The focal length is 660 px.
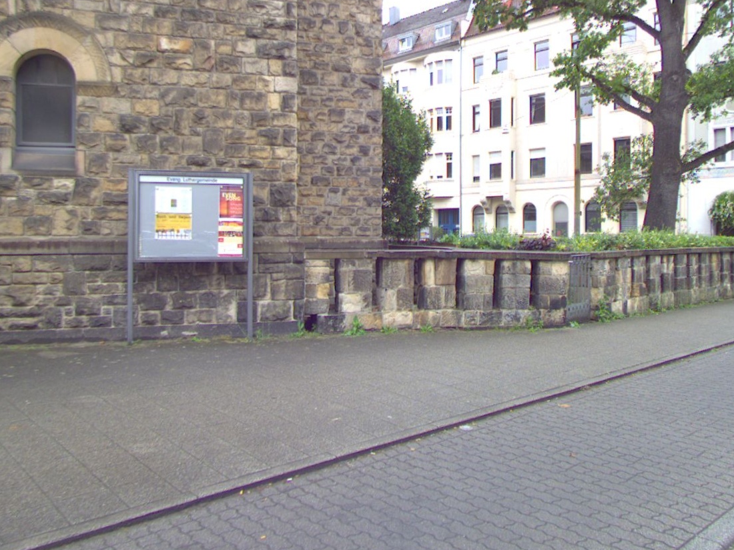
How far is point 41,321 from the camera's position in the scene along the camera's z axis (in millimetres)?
7618

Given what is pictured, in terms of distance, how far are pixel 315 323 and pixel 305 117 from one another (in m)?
4.45

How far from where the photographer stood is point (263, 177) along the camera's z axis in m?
8.45

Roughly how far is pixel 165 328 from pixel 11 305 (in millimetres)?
1744

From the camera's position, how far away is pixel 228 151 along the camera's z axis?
27.2 feet

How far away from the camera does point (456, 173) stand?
50724mm

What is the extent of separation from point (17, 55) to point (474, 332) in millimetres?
6632

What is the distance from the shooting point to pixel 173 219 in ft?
25.6

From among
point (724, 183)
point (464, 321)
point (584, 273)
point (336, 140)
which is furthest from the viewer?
point (724, 183)

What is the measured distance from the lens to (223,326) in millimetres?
8293

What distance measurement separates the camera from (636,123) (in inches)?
1567

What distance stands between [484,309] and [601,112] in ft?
120

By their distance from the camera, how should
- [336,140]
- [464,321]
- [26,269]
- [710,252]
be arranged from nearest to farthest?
[26,269], [464,321], [336,140], [710,252]

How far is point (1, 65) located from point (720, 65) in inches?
826

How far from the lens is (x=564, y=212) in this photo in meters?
44.7

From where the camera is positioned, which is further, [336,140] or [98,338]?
[336,140]

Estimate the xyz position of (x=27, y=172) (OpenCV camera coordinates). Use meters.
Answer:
(-3.99, -1.16, 7.56)

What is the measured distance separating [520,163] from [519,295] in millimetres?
38746

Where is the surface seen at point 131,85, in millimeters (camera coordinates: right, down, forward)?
(-2862, -2218, 7831)

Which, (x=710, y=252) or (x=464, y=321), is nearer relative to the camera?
(x=464, y=321)

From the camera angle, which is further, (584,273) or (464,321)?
(584,273)

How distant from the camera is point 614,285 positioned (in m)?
11.0

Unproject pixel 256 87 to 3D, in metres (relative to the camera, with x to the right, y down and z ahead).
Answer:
(-1.43, -2.35, 8.38)
